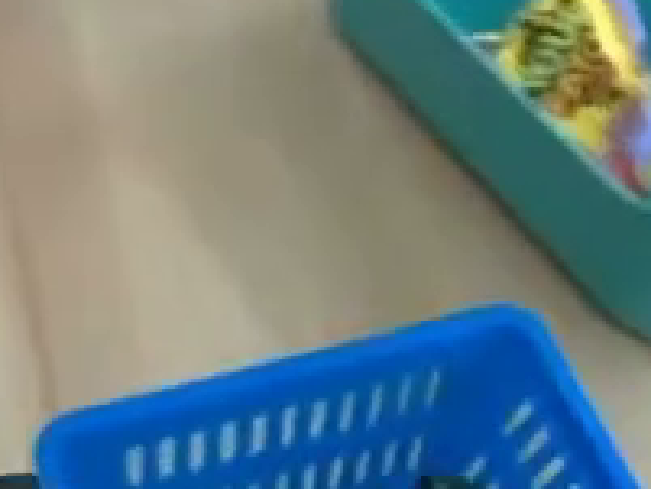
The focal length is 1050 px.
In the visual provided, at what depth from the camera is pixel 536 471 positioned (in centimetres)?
23.9

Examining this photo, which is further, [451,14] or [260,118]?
[451,14]

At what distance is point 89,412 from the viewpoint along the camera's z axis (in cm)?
20.8

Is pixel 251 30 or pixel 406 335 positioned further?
pixel 251 30

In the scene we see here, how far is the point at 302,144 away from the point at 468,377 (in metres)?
0.120

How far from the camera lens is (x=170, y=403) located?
0.213 meters

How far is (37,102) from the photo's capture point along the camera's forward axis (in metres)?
0.335

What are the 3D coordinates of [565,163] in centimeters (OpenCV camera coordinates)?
(6.0, -2.0, 28.8)

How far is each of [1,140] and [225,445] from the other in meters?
0.145

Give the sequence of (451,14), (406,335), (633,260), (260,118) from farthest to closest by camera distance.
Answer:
(451,14) > (260,118) > (633,260) > (406,335)

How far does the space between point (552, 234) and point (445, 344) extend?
0.091 m

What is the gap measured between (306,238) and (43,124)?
9.1cm

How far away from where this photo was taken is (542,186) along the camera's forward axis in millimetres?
303

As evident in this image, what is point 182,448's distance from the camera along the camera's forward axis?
222 mm

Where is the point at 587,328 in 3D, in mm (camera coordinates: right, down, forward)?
(72, 24, 311)

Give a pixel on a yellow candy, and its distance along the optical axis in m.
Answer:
(587, 53), 0.340 m

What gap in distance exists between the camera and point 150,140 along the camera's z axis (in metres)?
0.331

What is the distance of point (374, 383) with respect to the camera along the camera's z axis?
233 millimetres
